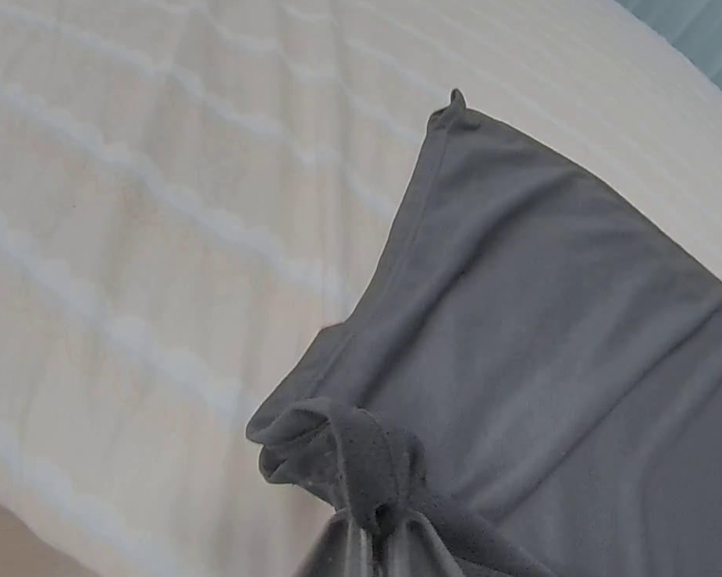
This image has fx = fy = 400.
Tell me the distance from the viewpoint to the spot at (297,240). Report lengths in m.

It's about 0.224 m away.

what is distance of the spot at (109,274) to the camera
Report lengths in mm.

About 183 mm from the camera.

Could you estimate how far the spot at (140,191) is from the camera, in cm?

20.8 cm, roughly.

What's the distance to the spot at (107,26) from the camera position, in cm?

Its depth is about 26.2 cm.

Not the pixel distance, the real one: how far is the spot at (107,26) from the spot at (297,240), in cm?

Approximately 25.3 cm.

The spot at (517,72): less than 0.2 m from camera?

nope

